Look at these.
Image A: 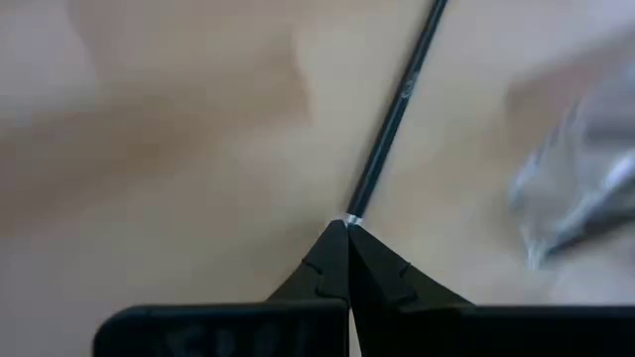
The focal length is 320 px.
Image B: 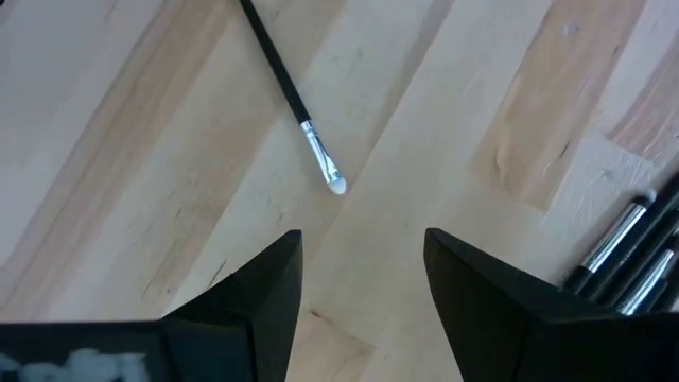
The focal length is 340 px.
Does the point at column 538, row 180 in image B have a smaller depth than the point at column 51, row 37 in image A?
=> no
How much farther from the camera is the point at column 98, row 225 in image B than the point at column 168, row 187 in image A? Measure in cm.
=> 6.8
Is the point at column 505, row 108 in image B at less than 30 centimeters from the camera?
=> yes
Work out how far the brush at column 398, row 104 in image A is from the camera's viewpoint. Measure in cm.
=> 11.0
